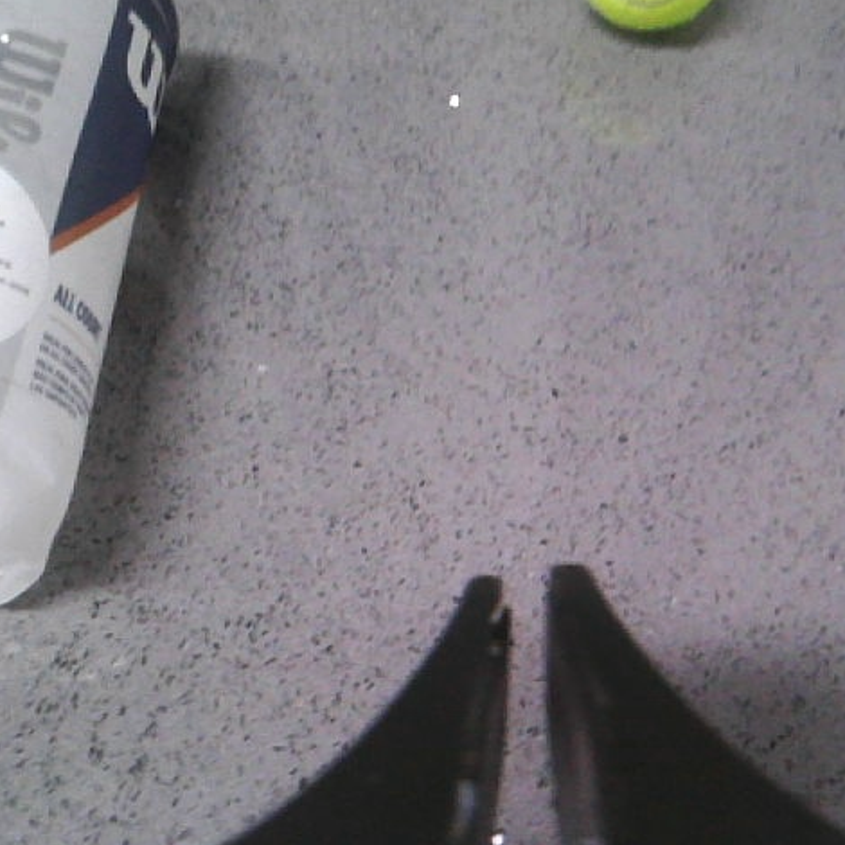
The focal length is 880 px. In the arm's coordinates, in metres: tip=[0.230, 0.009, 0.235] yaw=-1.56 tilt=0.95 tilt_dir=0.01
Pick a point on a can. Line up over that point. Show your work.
Can: at (67, 65)
Where the gripper would land: (555, 810)
Offset right in the picture ~ -0.138 m
Offset up in the picture ~ 0.194 m
Picture right, in the arm's axes = (cos(yaw), sin(yaw)) = (cos(-1.56), sin(-1.56)) = (0.011, -1.000)
Picture up, in the arm's axes = (-sin(yaw), cos(yaw)) = (1.000, 0.011)
Move = offset right * picture right + offset up * picture up = -0.138 * (0.011, -1.000) + 0.194 * (1.000, 0.011) = (0.192, 0.140) m
Goal = tip + move = (0.230, 0.009) + (0.192, 0.140) = (0.422, 0.149) m
Length of the move = sqrt(0.192**2 + 0.140**2) = 0.238 m
Lined up before moving (within 0.02 m)? 0.238 >= 0.02, so no
